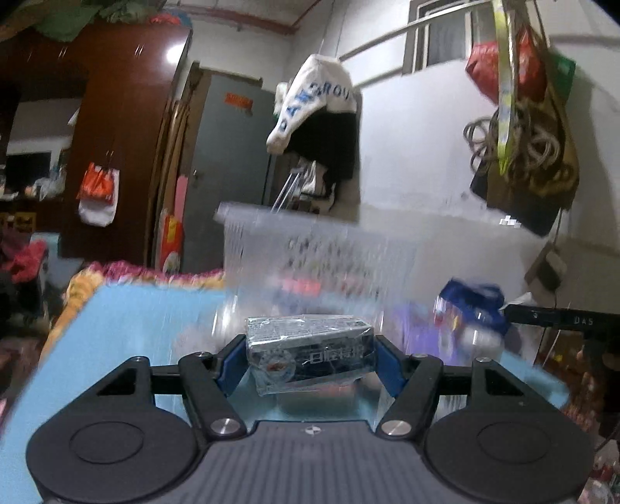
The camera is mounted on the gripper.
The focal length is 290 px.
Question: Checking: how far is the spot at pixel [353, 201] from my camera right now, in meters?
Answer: 1.44 meters or so.

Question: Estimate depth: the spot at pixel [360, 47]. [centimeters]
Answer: 112 centimeters or so.

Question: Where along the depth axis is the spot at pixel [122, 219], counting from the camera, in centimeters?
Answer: 190 centimeters.

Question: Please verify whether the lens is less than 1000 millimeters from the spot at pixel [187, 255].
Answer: No

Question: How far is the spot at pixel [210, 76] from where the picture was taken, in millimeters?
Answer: Looks like 2134 millimeters.

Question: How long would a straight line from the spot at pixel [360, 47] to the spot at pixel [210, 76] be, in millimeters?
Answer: Somewhere around 1718 millimeters.

